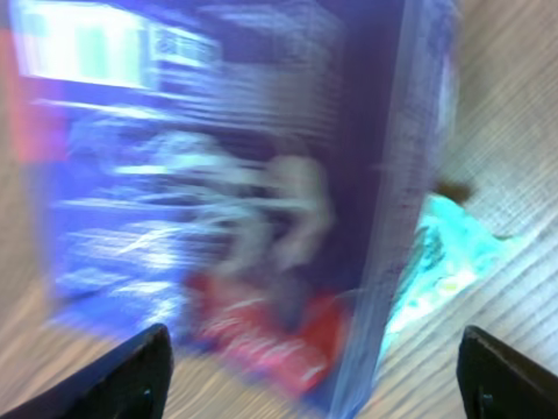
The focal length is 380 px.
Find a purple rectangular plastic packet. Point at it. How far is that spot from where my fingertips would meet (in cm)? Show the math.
Where the fingertips would meet: pixel (311, 346), depth: about 9.5 cm
Purple rectangular plastic packet: pixel (229, 122), depth: about 15.5 cm
Forward = object depth - fingertip depth = 15.5 - 9.5 = 6.0 cm
Right of the fingertips: about -3.4 cm
Down from the fingertips: about -7.0 cm
Straight-line distance = sqrt(forward^2 + right^2 + down^2) = sqrt(6.0^2 + (-3.4)^2 + (-7.0)^2) = 9.8 cm
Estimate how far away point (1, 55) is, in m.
0.150
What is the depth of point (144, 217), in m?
0.176
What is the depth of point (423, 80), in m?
0.147
